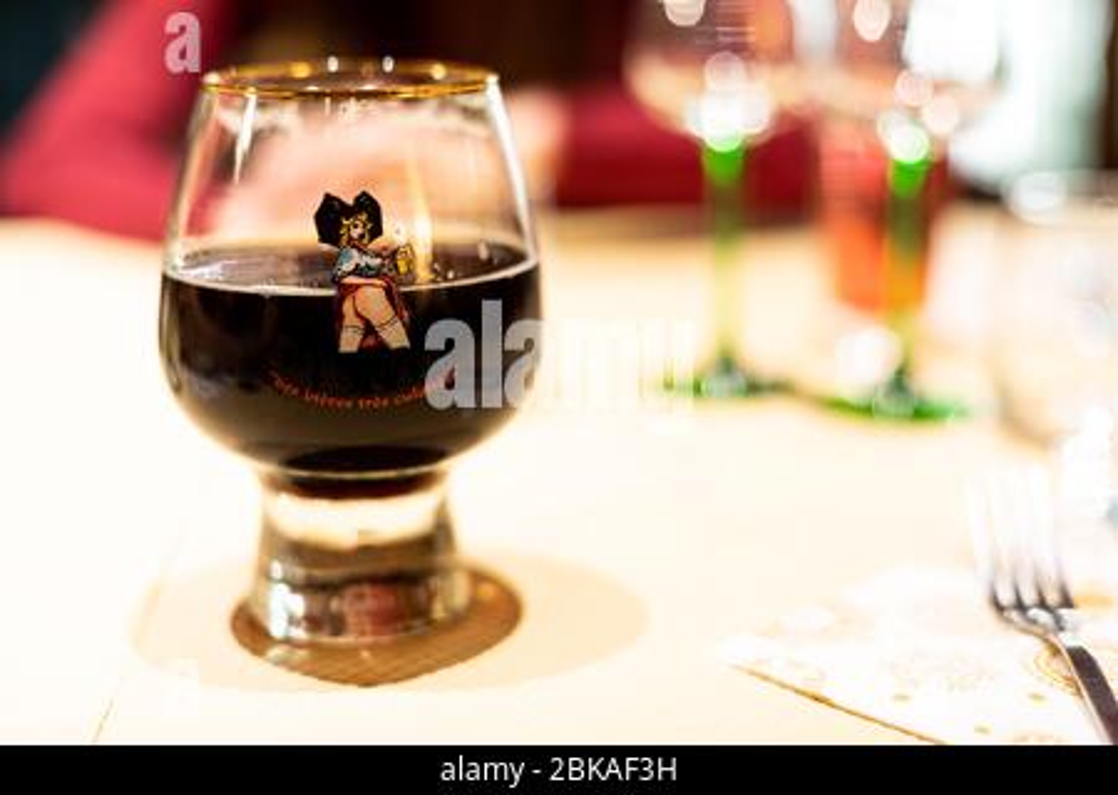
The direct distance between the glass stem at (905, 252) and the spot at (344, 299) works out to 31.4cm.
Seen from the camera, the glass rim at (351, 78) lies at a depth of 61.0cm.
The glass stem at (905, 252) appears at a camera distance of 82.6cm.
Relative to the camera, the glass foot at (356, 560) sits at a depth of 58.5cm.
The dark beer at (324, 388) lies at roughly 56.0cm from the camera.
